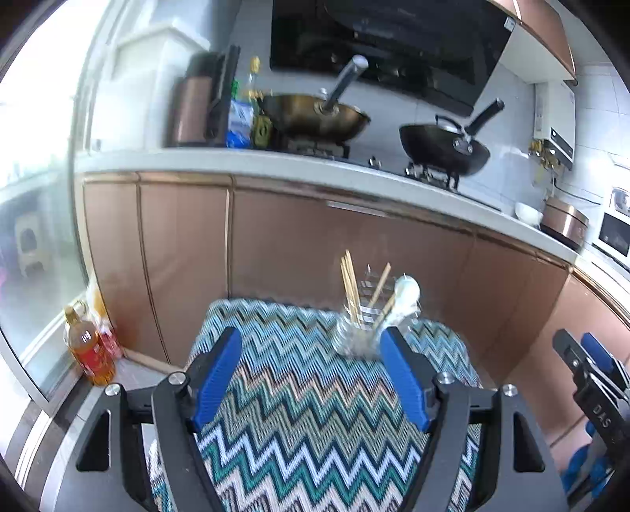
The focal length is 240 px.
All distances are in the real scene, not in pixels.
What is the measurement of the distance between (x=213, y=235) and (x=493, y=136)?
1.312 metres

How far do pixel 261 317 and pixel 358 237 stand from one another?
0.895ft

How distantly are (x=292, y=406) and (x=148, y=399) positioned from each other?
0.326 meters

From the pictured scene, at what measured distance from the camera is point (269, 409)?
12.88 inches

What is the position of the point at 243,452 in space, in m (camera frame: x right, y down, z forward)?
(-0.095, 0.259, 0.250)

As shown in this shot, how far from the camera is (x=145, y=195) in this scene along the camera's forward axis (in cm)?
46.5

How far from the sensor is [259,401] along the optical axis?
13.24 inches

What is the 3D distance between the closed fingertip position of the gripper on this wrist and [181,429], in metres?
0.089

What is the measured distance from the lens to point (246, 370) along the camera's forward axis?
15.20 inches

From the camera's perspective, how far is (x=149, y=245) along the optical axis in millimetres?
522

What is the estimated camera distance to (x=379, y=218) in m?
0.480

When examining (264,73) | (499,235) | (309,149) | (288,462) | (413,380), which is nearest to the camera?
(413,380)

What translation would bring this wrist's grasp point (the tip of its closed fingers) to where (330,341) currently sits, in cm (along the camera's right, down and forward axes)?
(4.0, 12.5, 35.8)

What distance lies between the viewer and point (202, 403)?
67 millimetres

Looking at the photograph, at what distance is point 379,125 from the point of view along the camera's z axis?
880 millimetres

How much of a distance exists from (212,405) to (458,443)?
0.276ft

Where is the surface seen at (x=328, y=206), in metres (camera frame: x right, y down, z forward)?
(0.034, -0.118, 0.473)

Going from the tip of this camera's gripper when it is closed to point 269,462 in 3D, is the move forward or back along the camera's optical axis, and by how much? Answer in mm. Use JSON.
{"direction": "forward", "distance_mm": 113}

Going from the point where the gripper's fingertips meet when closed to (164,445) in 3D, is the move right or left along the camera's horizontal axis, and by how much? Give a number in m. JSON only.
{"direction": "left", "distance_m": 0.041}

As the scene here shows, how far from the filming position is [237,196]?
46.9 cm

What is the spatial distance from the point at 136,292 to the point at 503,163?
1.671 metres

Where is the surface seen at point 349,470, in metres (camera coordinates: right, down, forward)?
(0.053, 0.286, 0.245)

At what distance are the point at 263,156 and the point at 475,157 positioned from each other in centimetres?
58.9

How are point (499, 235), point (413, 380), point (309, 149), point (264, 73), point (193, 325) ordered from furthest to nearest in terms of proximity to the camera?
point (264, 73) → point (309, 149) → point (193, 325) → point (499, 235) → point (413, 380)

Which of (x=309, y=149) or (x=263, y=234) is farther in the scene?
(x=309, y=149)

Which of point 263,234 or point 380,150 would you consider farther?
point 380,150

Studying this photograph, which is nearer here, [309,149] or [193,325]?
[193,325]
